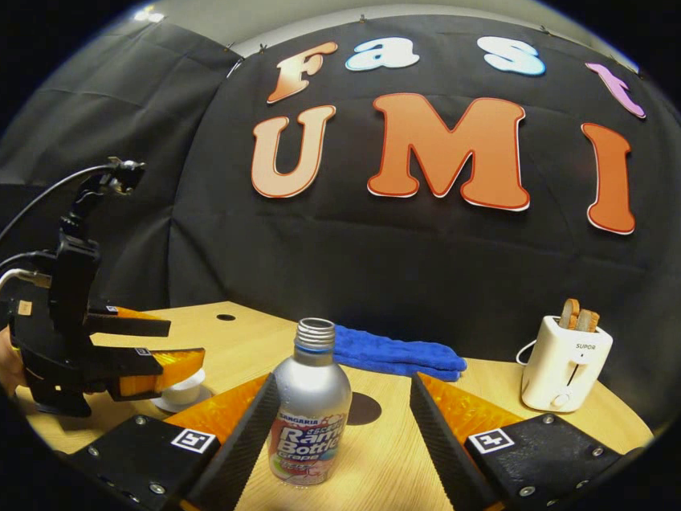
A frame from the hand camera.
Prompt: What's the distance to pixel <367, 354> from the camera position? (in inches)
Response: 17 inches

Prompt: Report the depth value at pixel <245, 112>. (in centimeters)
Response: 78 centimeters

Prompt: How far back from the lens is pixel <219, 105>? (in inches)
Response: 34 inches

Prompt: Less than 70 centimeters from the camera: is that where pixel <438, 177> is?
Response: yes

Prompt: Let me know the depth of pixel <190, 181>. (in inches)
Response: 34 inches

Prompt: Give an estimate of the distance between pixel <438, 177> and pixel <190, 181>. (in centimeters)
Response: 90 centimeters

